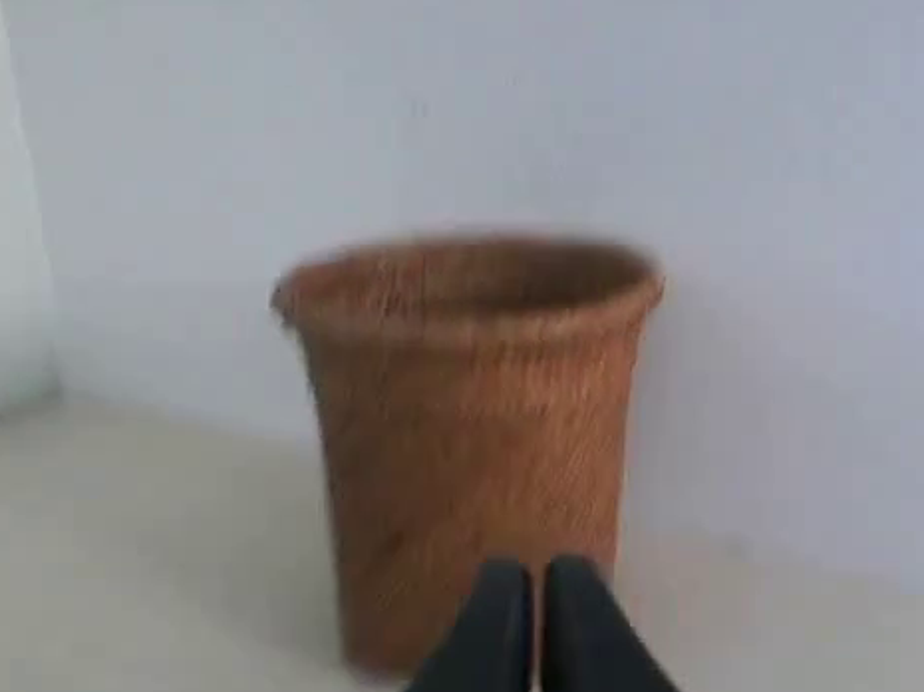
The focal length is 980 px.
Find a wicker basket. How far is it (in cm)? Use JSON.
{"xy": [467, 354], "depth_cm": 53.8}
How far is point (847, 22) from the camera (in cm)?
61.4
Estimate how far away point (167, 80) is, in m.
0.889
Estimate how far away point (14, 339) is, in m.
1.023
